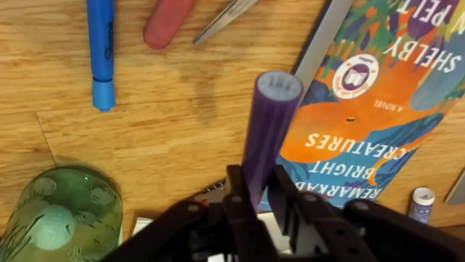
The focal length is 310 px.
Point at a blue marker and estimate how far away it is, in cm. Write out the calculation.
Pixel: (101, 46)
Opposite edges: (90, 56), (113, 55)
Size in the image = √((113 − 90)² + (56 − 55)²) = 23 px
Actual size ≈ 1.6 cm
Distance from the camera = focal length × actual size / size in the image = 310 × 1.6 / 23 = 21.6 cm
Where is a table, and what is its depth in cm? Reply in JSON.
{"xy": [164, 125], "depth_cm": 28.1}
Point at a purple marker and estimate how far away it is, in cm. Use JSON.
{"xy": [272, 120], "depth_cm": 12.1}
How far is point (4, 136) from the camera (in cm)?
26.2
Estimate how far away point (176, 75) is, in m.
0.253
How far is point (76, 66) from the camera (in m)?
0.236
